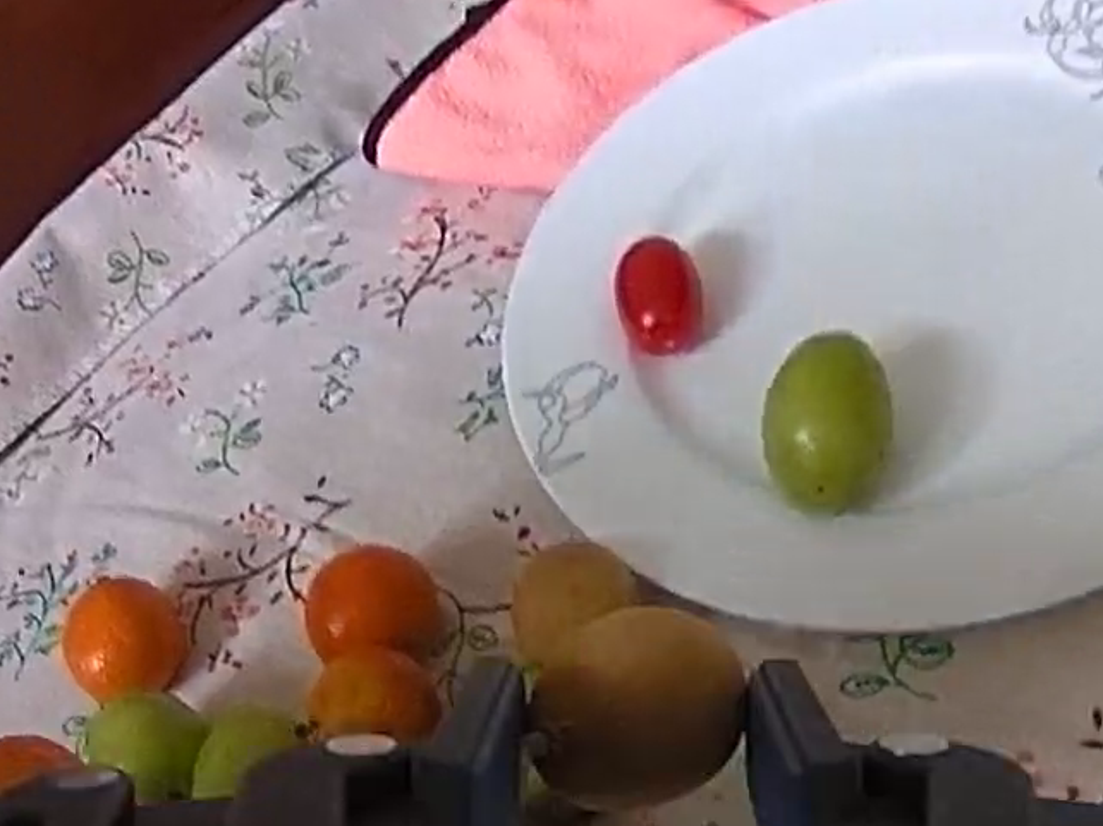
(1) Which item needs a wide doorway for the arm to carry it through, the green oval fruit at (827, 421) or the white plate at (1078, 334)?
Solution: the white plate
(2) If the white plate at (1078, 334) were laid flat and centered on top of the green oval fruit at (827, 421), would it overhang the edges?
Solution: yes
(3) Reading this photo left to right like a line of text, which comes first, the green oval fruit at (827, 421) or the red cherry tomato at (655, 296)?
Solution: the red cherry tomato
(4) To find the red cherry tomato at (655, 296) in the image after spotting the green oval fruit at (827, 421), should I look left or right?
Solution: left
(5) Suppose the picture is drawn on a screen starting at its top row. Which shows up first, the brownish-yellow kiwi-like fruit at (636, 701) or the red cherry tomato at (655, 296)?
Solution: the red cherry tomato
